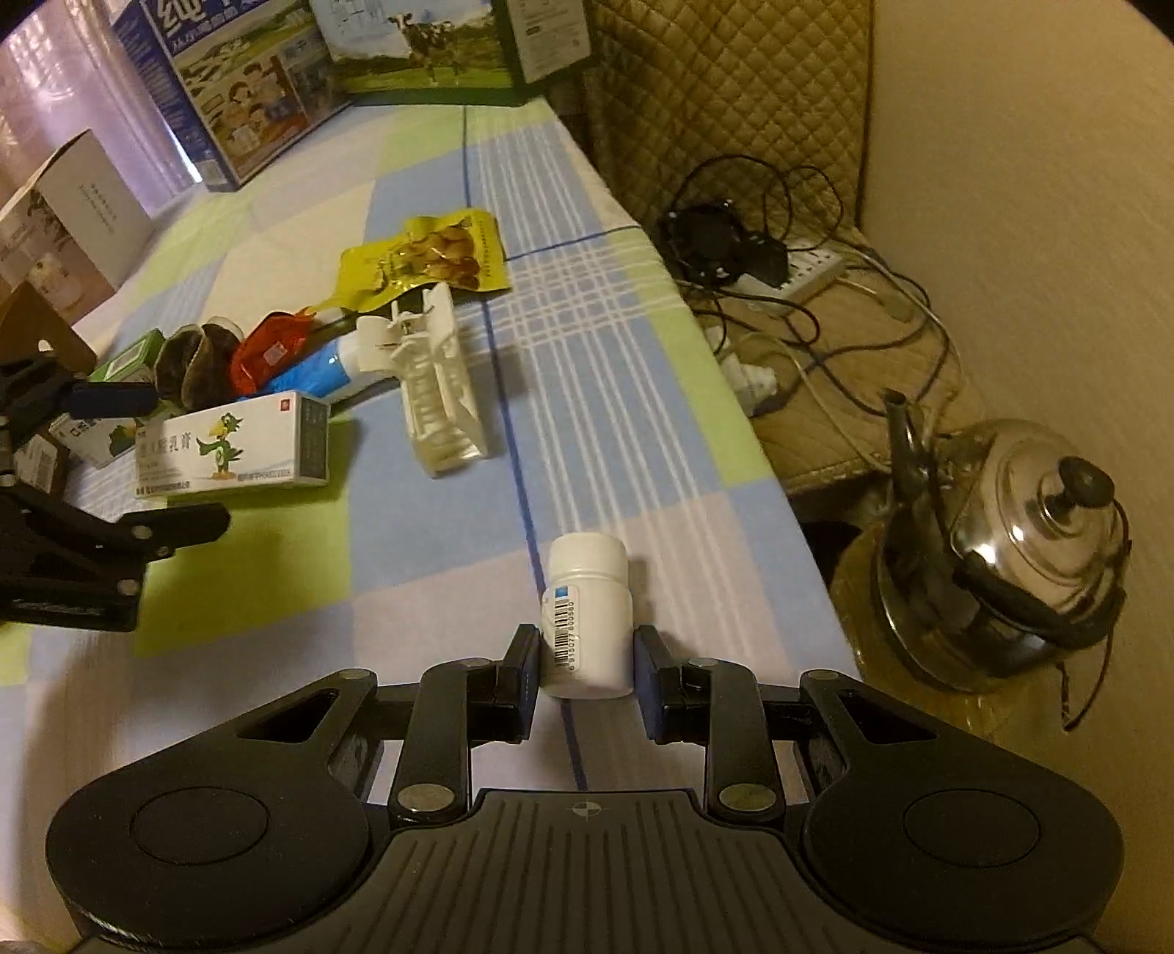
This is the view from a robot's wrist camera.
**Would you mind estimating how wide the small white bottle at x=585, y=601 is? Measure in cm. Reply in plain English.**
The small white bottle at x=585, y=601 is roughly 2.3 cm across.

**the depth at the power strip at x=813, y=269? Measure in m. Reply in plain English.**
Measured from the camera, the power strip at x=813, y=269 is 0.622 m away.

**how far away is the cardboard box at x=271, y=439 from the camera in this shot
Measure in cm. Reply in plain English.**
From the viewpoint of this photo, the cardboard box at x=271, y=439 is 19.8 cm away.

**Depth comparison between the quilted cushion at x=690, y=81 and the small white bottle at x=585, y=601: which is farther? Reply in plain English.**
Between the quilted cushion at x=690, y=81 and the small white bottle at x=585, y=601, the greater distance from the camera belongs to the quilted cushion.

